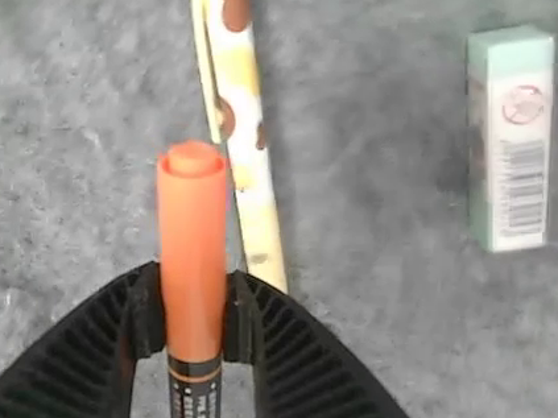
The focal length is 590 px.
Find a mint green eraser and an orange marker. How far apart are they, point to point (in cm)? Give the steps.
Mint green eraser: at (511, 136), depth ≈ 15.6 cm
Orange marker: at (190, 216), depth ≈ 11.1 cm
Difference in the image plane ≈ 8.2 cm
Depth difference = 15.6 − 11.1 = 4.5 cm
Distance = √(difference in the image plane² + depth difference²) = √(8.2² + 4.5²) = 9.4 cm
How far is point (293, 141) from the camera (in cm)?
17.3
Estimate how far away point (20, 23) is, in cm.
15.7
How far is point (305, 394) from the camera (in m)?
0.093
